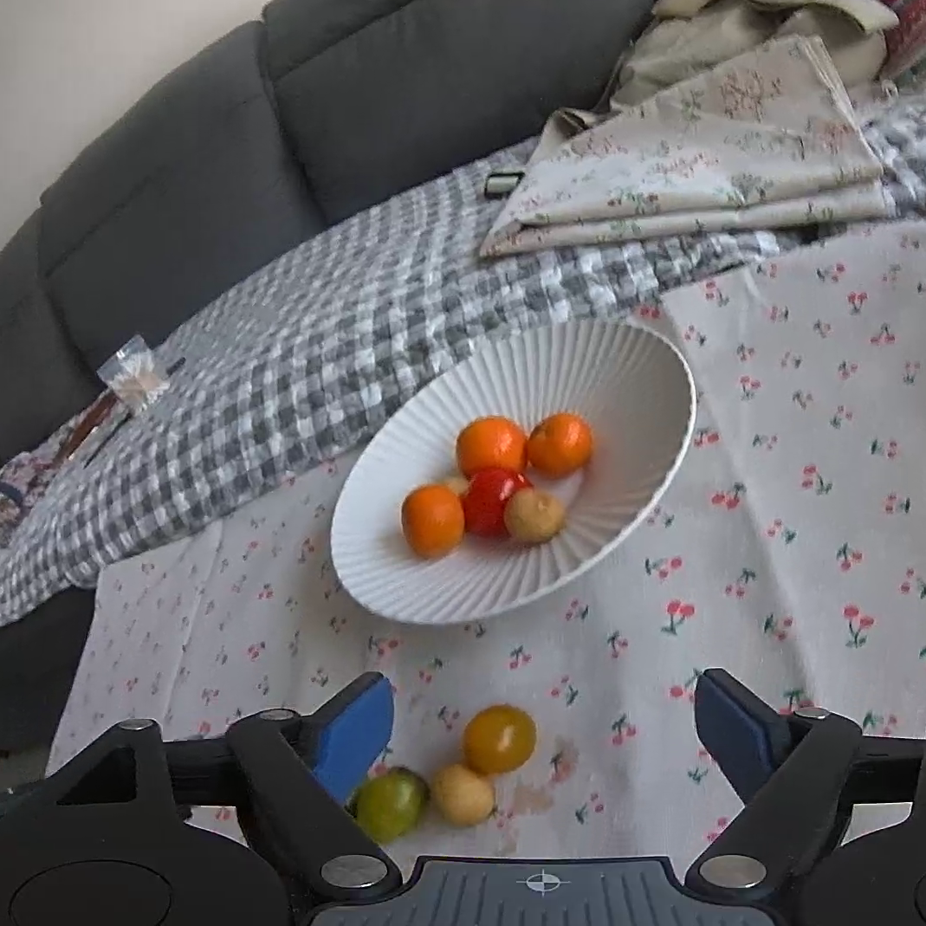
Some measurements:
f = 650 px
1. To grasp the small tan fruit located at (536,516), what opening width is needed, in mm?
That'd be about 29 mm.
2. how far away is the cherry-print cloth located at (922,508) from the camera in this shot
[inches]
The camera is 9.7 in from the cherry-print cloth located at (922,508).
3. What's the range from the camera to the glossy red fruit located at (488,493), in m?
It's 0.328 m away.
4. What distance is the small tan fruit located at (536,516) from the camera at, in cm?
Roughly 30.5 cm from the viewpoint.
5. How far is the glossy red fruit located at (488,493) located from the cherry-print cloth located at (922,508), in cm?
My estimate is 20.8 cm.
